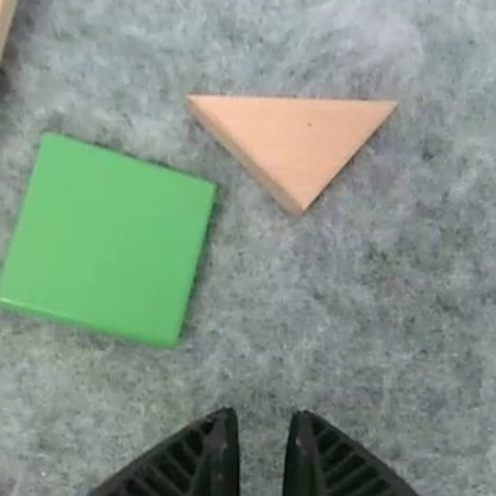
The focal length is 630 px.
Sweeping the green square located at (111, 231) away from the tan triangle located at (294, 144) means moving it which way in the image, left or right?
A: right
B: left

B

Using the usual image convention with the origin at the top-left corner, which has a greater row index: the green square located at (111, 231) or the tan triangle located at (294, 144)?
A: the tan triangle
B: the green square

B

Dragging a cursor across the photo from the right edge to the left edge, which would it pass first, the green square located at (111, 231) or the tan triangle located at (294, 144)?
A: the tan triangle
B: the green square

A

